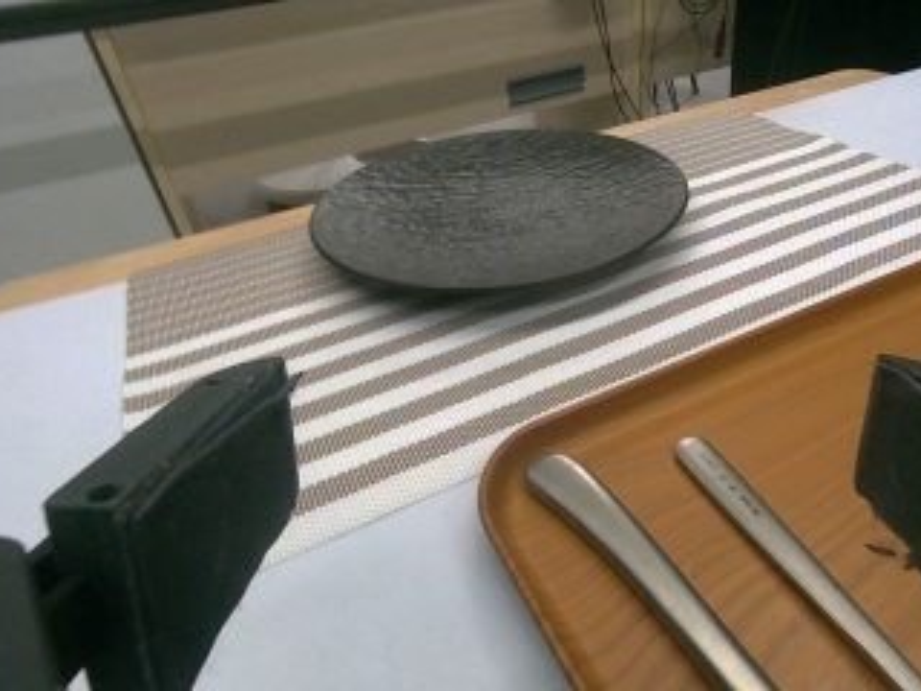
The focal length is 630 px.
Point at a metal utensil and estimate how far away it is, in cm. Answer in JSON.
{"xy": [703, 462], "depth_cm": 20.0}
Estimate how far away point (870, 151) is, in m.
0.410
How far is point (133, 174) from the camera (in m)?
1.201
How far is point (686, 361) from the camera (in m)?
0.229
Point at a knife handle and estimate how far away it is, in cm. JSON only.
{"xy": [568, 488], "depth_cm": 19.4}
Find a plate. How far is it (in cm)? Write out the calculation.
Pixel: (516, 208)
Endpoints: (318, 210), (683, 210)
Size in pixels = 683 - 318 = 365 px
Physical size ≈ 19.8 cm
Depth = focal length * physical size / size in pixels = 630 * 19.8 / 365 = 34.2 cm
